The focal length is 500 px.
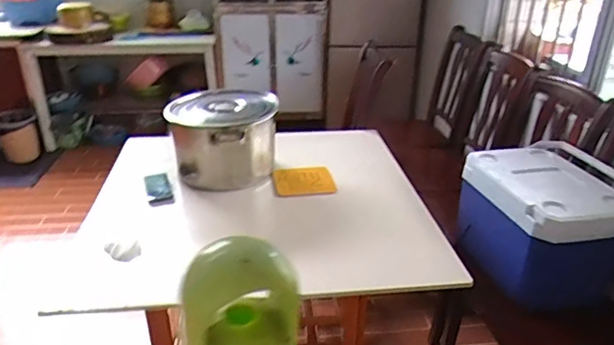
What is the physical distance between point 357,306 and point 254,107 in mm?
760

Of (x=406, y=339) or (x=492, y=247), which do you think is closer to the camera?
(x=492, y=247)

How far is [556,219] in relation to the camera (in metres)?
1.267

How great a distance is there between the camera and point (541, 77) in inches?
81.20

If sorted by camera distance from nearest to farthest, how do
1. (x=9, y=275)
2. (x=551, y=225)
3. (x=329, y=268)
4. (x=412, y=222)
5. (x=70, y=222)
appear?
(x=551, y=225), (x=412, y=222), (x=329, y=268), (x=9, y=275), (x=70, y=222)

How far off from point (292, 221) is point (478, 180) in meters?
0.597

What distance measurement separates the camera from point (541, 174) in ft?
4.834

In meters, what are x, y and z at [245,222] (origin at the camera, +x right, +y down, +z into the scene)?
(-0.202, 0.163, 1.641)

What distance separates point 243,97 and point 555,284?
3.707 feet

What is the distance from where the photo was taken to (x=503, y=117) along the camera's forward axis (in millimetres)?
2721

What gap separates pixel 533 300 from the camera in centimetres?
144.3

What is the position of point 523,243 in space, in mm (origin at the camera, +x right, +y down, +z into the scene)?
(590, 194, 1369)

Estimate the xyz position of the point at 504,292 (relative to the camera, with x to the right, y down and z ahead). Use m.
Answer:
(0.598, 0.364, 1.514)

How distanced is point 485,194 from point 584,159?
0.349 meters

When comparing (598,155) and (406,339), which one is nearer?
(598,155)

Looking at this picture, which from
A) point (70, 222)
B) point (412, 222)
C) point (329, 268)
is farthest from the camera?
point (70, 222)

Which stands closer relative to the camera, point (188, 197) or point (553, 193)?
point (553, 193)

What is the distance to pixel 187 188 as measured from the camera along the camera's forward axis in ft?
5.436

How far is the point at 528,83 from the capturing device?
2246mm

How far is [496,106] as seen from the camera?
2.692m

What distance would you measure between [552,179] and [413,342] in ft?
2.712

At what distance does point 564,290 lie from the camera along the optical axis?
1.392m

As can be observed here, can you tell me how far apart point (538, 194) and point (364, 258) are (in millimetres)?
545
